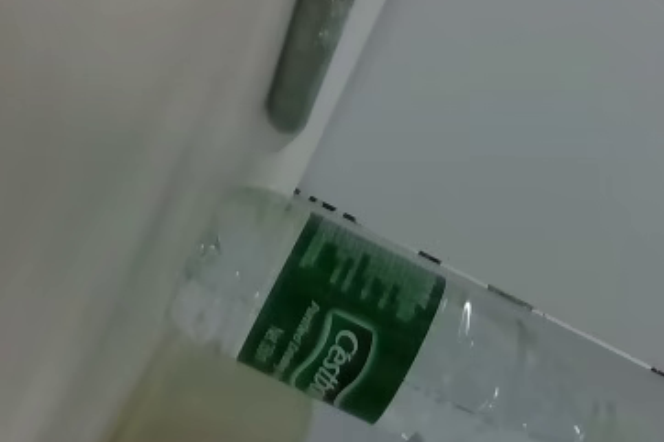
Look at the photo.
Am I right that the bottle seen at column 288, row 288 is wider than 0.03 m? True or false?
true
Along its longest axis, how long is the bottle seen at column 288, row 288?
It comes to about 0.157 m.
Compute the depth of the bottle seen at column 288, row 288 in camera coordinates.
0.363 m or so.
